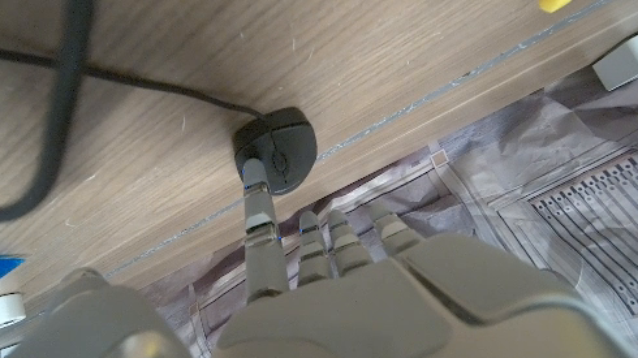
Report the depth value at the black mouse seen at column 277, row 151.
7.3 inches
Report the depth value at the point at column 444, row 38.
8.1 inches
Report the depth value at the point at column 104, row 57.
3.8 inches
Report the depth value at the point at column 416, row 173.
22.4 inches
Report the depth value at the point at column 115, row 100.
4.5 inches
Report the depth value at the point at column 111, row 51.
3.8 inches
